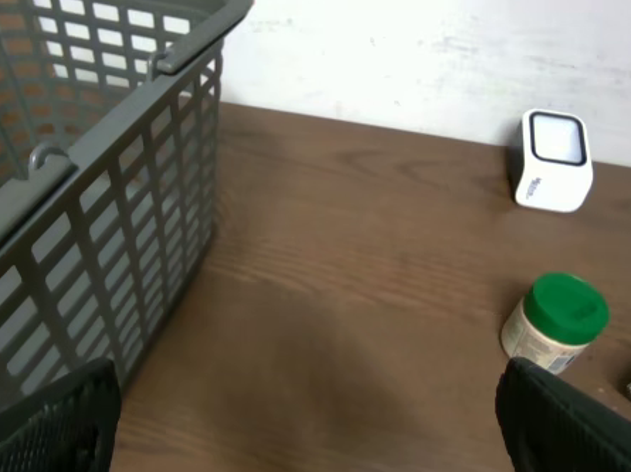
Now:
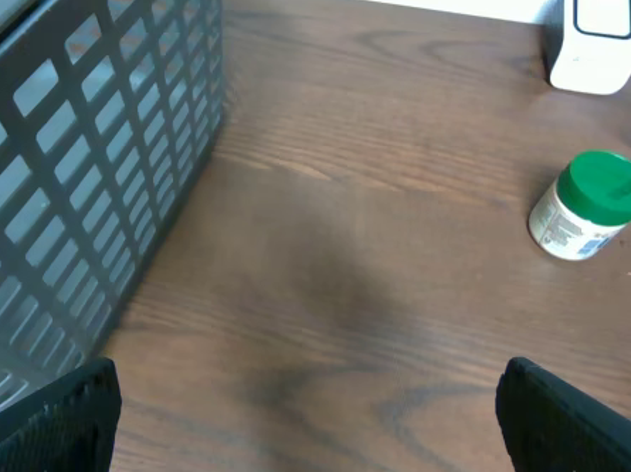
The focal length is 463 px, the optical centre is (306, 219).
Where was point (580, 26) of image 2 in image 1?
[538, 153]
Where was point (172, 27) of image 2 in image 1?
[171, 167]
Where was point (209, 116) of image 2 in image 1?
[200, 234]
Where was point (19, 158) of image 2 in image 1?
[28, 298]
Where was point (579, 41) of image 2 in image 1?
[538, 167]
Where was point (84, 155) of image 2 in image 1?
[85, 287]
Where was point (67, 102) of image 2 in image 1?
[75, 245]
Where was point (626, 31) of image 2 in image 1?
[578, 159]
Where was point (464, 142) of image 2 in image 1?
[438, 257]
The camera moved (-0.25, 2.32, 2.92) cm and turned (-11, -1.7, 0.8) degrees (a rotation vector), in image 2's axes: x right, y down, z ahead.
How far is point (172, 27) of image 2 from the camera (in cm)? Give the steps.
Same point in image 1: (171, 167)
Lens distortion: small
Without the rotation = (171, 167) rotated by (11, 1.7, -0.8) degrees = (179, 77)
Disparity in y = 77 − 27 = 50 px
Pixels from centre = 77 − 219 = -142 px
Depth = (focal length × move down − pixels from centre × move ahead) / disparity = (463 × 2.32 − (-142) × 2.92) / 50 = (1074.16 − (-414.64)) / 50 = 1488.8 / 50 = 29.8 cm
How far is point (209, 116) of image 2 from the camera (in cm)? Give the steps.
Same point in image 1: (200, 234)
Lens distortion: small
Without the rotation = (200, 234) rotated by (11, 1.7, -0.8) degrees = (213, 146)
Disparity in y = 146 − 116 = 30 px
Pixels from centre = 146 − 219 = -73 px
Depth = (focal length × move down − pixels from centre × move ahead) / disparity = (463 × 2.32 − (-73) × 2.92) / 30 = (1074.16 − (-213.16)) / 30 = 1287.32 / 30 = 42.9 cm
